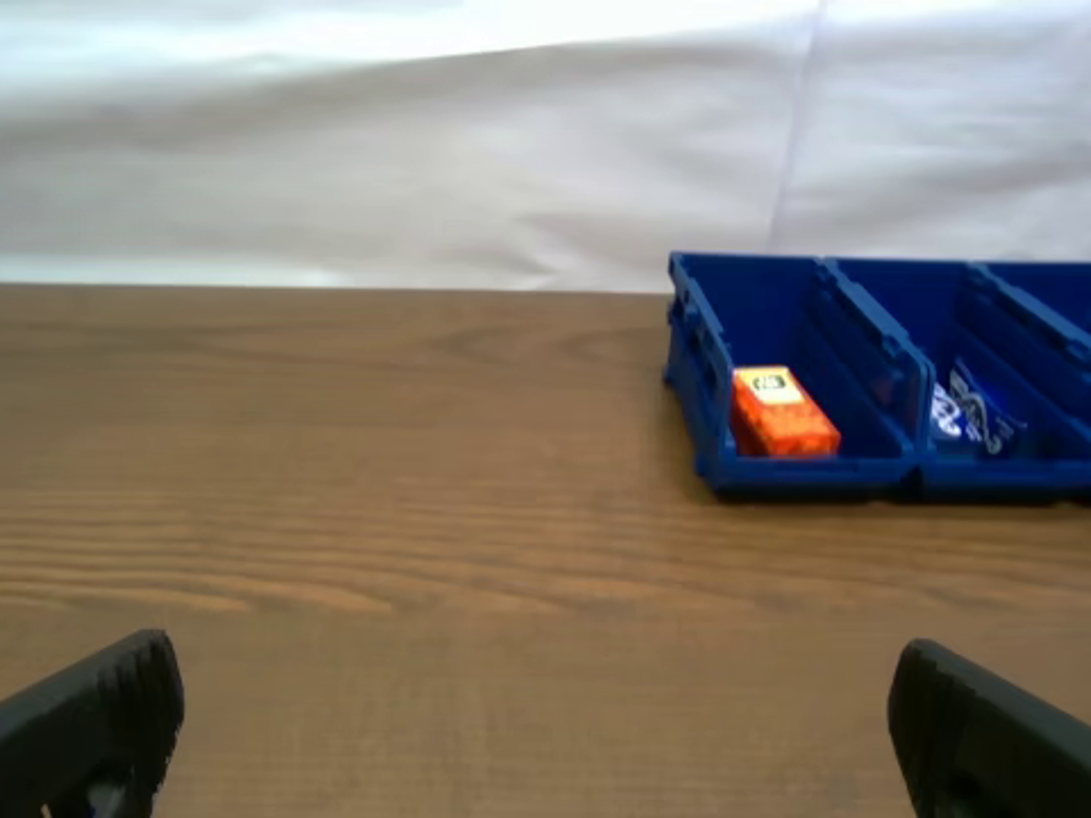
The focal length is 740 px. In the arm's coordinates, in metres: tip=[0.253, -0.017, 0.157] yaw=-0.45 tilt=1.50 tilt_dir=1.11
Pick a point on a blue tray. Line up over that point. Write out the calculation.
Blue tray: at (817, 314)
Spot straight below the gripper: below the picture
Gap right in the picture ≈ 0.165 m
Gap up in the picture ≈ 0.363 m
Picture right, in the arm's axes = (cos(yaw), sin(yaw)) = (cos(-0.45), sin(-0.45)) = (0.900, -0.435)
Picture up, in the arm's axes = (-sin(yaw), cos(yaw)) = (0.435, 0.900)
Move = gap right × picture right + gap up × picture up = 0.165 × (0.900, -0.435) + 0.363 × (0.435, 0.900) = (0.306, 0.255) m
New position = tip + move = (0.253, -0.017) + (0.306, 0.255) = (0.559, 0.238) m
Distance to move = √(0.306² + 0.255²) = 0.398 m
Already lined up (within 0.02 m)? 0.398 ≥ 0.02, so no
